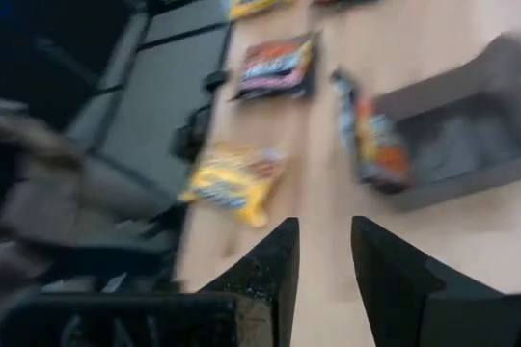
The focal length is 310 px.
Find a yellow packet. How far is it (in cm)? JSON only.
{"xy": [237, 173], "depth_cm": 43.6}
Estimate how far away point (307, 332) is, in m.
0.347
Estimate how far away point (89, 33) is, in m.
2.193
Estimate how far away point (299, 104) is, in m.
0.484
